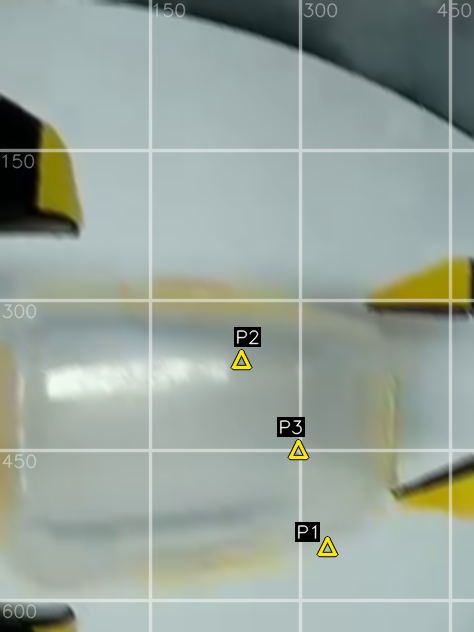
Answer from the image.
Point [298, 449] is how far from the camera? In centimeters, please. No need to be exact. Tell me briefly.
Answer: The depth is 26 centimetres.
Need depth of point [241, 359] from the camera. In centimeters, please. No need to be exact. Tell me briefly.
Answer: Estimated at 25 centimetres.
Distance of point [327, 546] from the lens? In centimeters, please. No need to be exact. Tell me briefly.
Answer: That's 26 centimetres.
